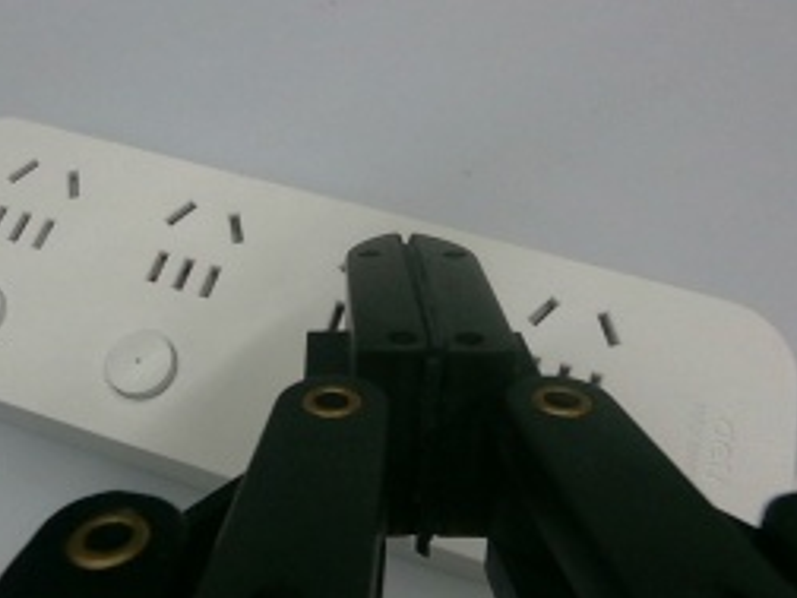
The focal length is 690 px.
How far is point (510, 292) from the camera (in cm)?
14.8
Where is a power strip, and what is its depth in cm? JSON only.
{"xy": [99, 283], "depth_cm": 15.3}
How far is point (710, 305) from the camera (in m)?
0.145
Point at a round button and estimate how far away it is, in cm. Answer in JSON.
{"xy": [140, 359], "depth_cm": 14.3}
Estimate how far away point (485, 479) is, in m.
0.085
